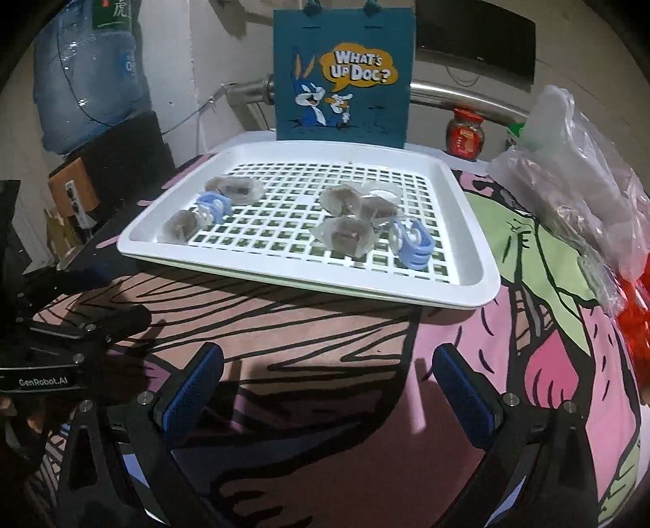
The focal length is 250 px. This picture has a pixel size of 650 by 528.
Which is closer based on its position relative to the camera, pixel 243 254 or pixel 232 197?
pixel 243 254

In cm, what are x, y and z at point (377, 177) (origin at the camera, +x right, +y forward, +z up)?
(6.2, 28.6, 11.7)

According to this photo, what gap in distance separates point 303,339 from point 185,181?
234 mm

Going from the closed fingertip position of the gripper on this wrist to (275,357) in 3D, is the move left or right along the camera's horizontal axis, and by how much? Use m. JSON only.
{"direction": "left", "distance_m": 0.031}

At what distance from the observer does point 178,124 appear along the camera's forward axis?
427 millimetres

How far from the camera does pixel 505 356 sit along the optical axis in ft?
0.425

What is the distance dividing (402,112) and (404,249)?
0.338 m

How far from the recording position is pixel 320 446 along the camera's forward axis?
0.336 feet

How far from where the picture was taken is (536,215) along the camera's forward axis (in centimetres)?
25.2

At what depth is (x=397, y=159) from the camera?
299 millimetres

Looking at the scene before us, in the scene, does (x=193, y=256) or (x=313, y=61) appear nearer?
(x=193, y=256)

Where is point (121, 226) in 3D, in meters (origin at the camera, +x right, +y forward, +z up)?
(-0.279, 0.250, 0.063)

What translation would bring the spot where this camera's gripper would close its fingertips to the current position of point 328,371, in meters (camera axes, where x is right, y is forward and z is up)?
(0.000, 0.004, -0.019)

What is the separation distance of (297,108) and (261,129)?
0.322m

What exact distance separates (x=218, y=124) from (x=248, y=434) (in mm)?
617

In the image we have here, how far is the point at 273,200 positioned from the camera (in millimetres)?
246

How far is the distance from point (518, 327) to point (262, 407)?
0.183m

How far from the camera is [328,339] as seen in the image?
0.148 metres

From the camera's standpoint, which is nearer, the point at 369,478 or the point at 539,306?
the point at 369,478

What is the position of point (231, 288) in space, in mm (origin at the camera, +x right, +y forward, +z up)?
(-71, 177, -12)

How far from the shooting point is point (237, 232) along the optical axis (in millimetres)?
207

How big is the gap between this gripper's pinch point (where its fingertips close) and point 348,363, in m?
0.021

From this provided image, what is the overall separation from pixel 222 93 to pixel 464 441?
0.709 meters

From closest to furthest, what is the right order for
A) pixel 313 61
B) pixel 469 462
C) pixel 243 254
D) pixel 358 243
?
pixel 469 462 < pixel 243 254 < pixel 358 243 < pixel 313 61

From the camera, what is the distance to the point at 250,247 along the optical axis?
0.191 meters

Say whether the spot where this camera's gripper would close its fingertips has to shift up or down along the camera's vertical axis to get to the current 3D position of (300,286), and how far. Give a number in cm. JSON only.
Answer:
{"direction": "up", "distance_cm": 2.9}

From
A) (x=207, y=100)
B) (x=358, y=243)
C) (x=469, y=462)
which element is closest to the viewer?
(x=469, y=462)
